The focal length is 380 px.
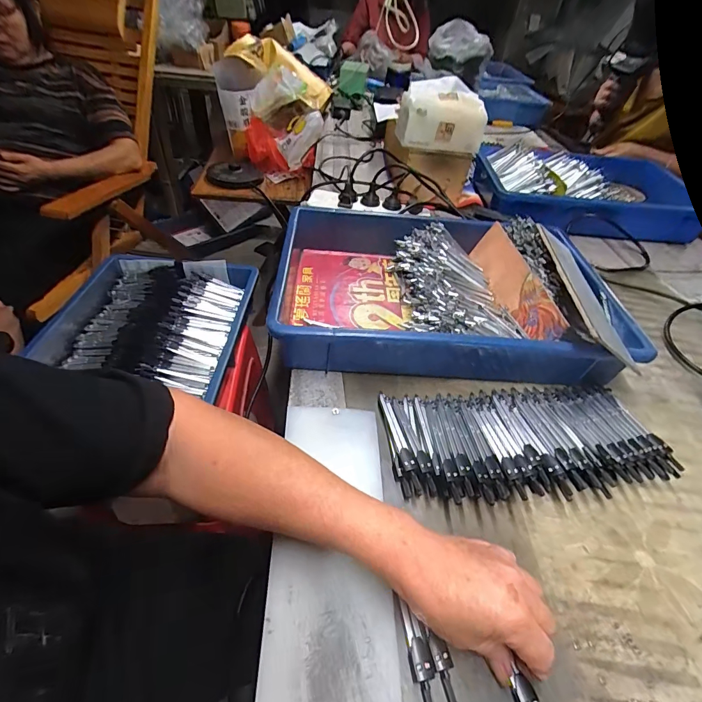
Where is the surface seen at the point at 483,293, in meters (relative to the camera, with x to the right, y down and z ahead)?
(0.187, -0.082, 0.535)

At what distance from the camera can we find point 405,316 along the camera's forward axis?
1.702ft

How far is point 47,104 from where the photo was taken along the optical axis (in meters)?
0.890

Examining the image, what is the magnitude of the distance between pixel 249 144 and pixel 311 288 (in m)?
0.754

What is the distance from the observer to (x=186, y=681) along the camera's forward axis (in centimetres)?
32.8

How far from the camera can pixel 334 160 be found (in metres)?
0.860

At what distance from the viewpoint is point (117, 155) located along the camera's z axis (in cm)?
97.5

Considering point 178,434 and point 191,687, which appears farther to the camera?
point 191,687

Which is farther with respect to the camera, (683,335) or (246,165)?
(246,165)

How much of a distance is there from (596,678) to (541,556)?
0.080 metres

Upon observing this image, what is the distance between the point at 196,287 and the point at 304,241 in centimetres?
24.1

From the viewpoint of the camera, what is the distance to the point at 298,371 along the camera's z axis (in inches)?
17.34

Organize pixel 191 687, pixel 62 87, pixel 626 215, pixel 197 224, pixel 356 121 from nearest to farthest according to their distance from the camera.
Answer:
pixel 191 687
pixel 626 215
pixel 62 87
pixel 356 121
pixel 197 224

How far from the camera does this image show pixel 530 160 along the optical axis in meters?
0.710

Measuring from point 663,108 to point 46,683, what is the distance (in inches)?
53.27

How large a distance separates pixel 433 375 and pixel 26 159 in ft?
3.349

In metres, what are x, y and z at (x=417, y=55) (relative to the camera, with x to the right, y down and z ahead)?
(0.267, -1.192, 1.523)

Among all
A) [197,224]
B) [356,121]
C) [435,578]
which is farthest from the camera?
[197,224]

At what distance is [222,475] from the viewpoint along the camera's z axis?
0.844ft

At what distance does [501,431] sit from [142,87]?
150.7cm

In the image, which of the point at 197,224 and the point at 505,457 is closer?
the point at 505,457

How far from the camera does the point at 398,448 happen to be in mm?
369

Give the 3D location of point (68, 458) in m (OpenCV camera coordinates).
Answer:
(-0.151, 0.057, 0.201)
